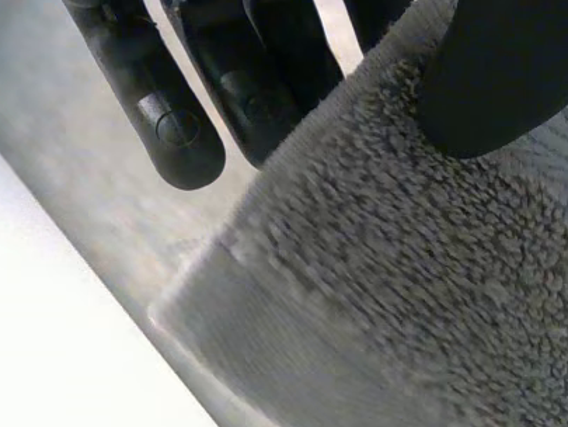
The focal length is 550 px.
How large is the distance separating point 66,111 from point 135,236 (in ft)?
0.92

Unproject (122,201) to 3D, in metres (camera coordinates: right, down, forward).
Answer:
(-0.228, -0.018, 0.809)

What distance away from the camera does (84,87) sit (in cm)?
90.6

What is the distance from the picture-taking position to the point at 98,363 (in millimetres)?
701

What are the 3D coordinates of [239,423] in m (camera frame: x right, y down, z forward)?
(-0.053, 0.254, 0.693)

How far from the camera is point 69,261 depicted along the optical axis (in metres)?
0.83

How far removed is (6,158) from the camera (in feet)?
3.17

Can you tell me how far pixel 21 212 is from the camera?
0.88 m

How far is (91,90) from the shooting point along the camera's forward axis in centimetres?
89.5

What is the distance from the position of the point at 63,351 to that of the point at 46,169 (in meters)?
0.34

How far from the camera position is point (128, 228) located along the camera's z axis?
79.2 centimetres

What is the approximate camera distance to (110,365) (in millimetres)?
707
